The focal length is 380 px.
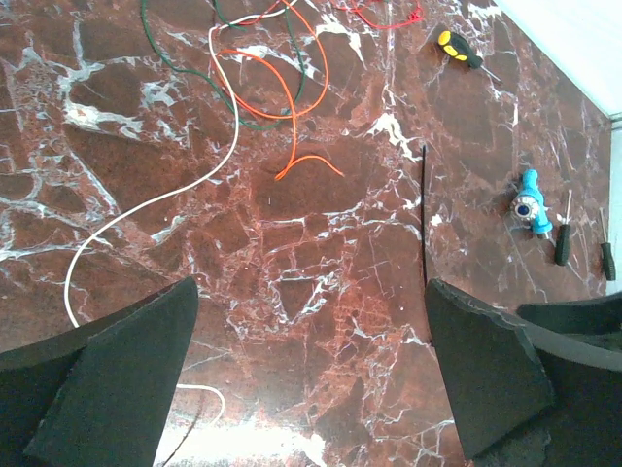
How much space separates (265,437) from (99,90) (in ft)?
1.016

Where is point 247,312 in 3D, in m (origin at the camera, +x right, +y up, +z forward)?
(-0.056, -0.067, 0.328)

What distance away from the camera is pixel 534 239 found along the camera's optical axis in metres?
0.602

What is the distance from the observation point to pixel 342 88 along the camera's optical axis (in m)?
0.401

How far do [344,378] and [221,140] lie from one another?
0.257m

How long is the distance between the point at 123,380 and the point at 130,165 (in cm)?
22.6

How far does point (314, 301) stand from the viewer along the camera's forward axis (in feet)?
1.202

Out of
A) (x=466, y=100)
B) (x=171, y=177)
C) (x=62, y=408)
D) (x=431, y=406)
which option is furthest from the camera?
(x=466, y=100)

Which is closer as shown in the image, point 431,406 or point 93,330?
point 93,330

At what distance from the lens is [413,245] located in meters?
0.448

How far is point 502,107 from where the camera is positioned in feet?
1.886

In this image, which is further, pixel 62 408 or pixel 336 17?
pixel 336 17

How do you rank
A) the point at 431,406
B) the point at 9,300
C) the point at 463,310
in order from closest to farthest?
the point at 463,310, the point at 9,300, the point at 431,406

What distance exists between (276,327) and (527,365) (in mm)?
279

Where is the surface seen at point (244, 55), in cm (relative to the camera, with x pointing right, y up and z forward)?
(-6.1, 16.1, 34.1)

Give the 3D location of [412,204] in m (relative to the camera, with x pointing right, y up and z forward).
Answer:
(0.119, 0.036, 0.451)

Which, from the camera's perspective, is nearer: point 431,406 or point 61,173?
point 61,173

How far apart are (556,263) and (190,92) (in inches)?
24.77

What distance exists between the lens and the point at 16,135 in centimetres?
24.6

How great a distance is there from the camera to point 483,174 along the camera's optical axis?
53.5cm

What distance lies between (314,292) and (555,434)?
298 millimetres

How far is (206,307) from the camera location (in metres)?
0.309

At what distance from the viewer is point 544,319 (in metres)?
0.383
